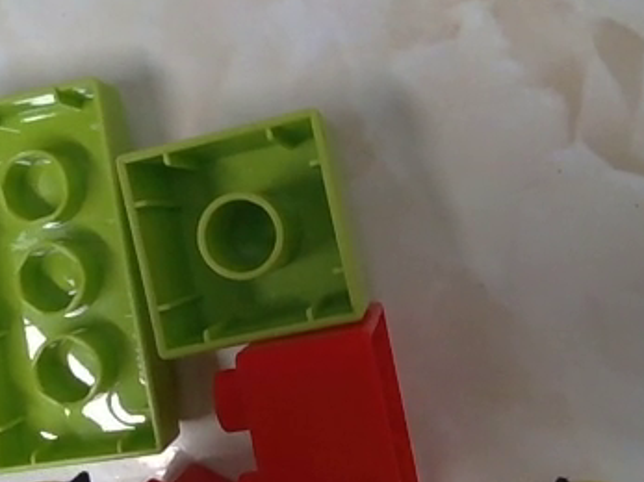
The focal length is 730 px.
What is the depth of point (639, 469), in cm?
12.4
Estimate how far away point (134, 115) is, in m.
0.13
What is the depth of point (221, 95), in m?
0.13
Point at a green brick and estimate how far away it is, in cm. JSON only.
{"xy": [75, 382], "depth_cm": 12.9}
